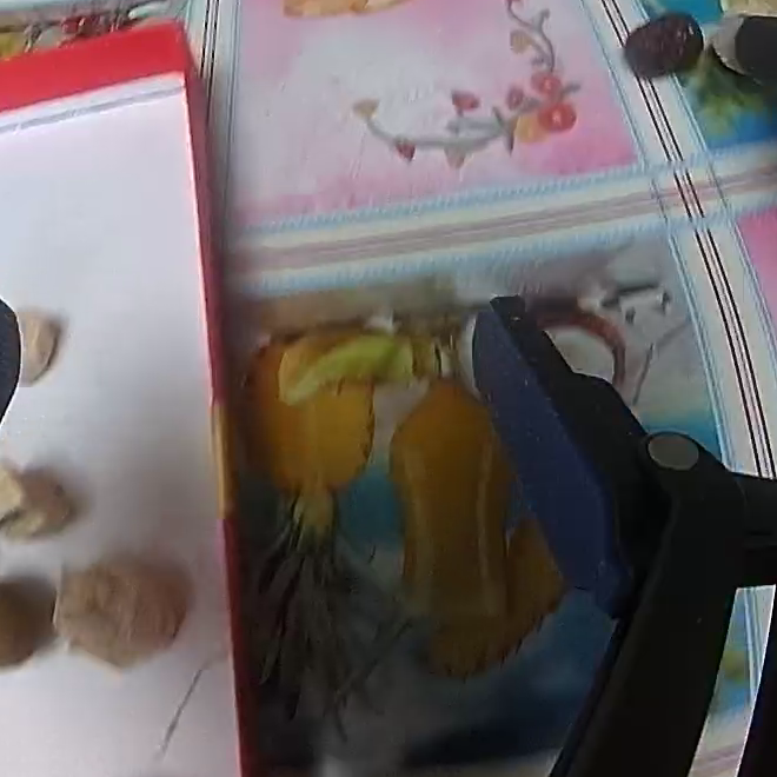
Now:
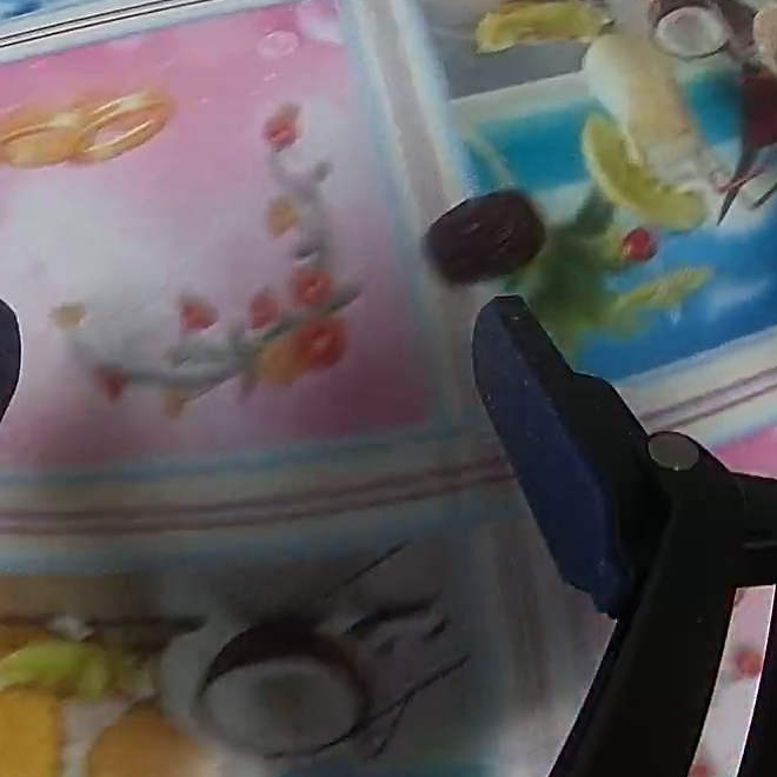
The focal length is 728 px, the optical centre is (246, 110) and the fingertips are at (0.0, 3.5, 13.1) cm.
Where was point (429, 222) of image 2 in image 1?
[624, 39]
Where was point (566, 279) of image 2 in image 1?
[719, 80]
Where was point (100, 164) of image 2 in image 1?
[377, 13]
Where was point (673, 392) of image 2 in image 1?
out of view
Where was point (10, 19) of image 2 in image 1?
out of view
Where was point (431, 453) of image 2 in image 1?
[645, 182]
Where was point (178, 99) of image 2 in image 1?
out of view
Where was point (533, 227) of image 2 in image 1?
[697, 41]
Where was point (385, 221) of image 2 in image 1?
[593, 43]
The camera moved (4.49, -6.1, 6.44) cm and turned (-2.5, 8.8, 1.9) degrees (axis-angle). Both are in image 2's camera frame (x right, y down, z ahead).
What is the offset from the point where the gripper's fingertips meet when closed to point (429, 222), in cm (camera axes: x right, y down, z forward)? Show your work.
Same point in image 1: (624, 39)
Lens distortion: large, but it has little effect on this depth
With the camera's turn undone = (624, 39) rotated by (2.5, -8.8, -1.9) degrees = (490, 2)
Disparity in y = 2 - 222 = -220 px
Pixels from centre = 2 - 110 = -108 px
Depth = (focal length * move down - pixels from centre * move ahead) / disparity = (728 * (-6.1) - (-108) * 6.44) / (-220) = (-4440.8 - (-695.52)) / (-220) = -3745.28 / (-220) = 17.0 cm
Right of the camera ≈ 4.4 cm
Down from the camera ≈ 2.7 cm
From the fingertips = (right, down, depth) - fingertips = (4.4, 2.7, 17.0) - (0.0, 3.5, 13.1) = (4.4, -0.8, 3.9) cm
Between the fingers? no
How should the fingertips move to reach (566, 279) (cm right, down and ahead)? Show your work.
Same point in image 1: (719, 80)
Lens distortion: too large to triangulate
Depth by eye ≈ 15.0 cm
Right of the camera ≈ 7.2 cm
Down from the camera ≈ 3.8 cm
From the fingertips = (right, down, depth) - fingertips = (7.2, 3.8, 15.0) - (0.0, 3.5, 13.1) = (7.2, 0.3, 1.9) cm
Between the fingers? no
